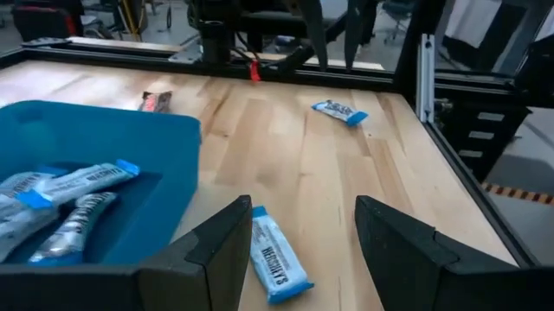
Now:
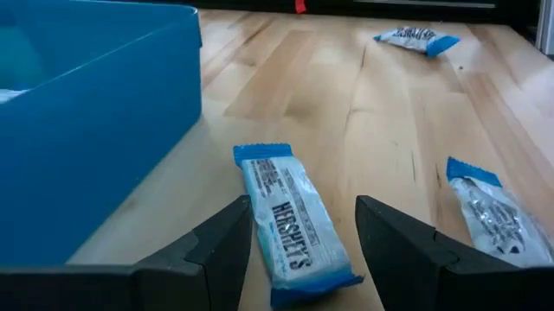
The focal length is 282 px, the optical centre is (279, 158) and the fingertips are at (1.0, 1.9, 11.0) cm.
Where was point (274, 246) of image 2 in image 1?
[266, 273]
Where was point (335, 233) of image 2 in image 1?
[298, 261]
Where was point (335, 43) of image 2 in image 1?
[284, 112]
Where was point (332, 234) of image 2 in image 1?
[297, 262]
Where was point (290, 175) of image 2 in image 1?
[269, 229]
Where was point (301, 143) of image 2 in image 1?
[270, 204]
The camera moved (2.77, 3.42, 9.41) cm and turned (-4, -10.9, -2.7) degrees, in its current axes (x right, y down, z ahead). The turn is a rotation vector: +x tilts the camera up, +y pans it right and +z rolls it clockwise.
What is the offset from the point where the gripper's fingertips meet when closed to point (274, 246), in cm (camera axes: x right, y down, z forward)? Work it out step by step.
In image 1: (266, 273)
Lens distortion: small
Corrected for the turn = (266, 273) rotated by (4, 10.9, 2.7) degrees = (315, 252)
Disparity in x = 315 - 274 = 41 px
Pixels from centre = 315 - 279 = 36 px
Depth = (focal length * move right - pixels from centre * move ahead) / disparity = (282 * 2.77 - 36 * 9.41) / 41 = (781.14 - 338.76) / 41 = 442.38 / 41 = 10.8 cm
Right of the camera = (x - centre x) * depth / focal length = (274 - 279) * 10.8 / 282 = -0.2 cm
Down from the camera = (y - centre y) * depth / focal length = (246 - 158) * 10.8 / 282 = 3.4 cm
Offset = (right, down, depth) - fingertips = (-0.2, 3.4, 10.8) - (1.0, 1.9, 11.0) = (-1.2, 1.5, -0.2) cm
Between the fingers? maybe
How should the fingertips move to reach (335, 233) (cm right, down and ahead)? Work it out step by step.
In image 1: (298, 261)
Lens distortion: small
Corrected for the turn = (298, 261) rotated by (4, 10.9, 2.7) degrees = (348, 244)
Disparity in x = 348 - 335 = 13 px
Pixels from centre = 348 - 279 = 69 px
Depth = (focal length * move right - pixels from centre * move ahead) / disparity = (282 * 2.77 - 69 * 9.41) / 13 = (781.14 - 649.29) / 13 = 131.85 / 13 = 10.1 cm
Right of the camera = (x - centre x) * depth / focal length = (335 - 279) * 10.1 / 282 = 2.0 cm
Down from the camera = (y - centre y) * depth / focal length = (233 - 158) * 10.1 / 282 = 2.7 cm
Offset = (right, down, depth) - fingertips = (2.0, 2.7, 10.1) - (1.0, 1.9, 11.0) = (1.0, 0.8, -0.9) cm
Between the fingers? yes
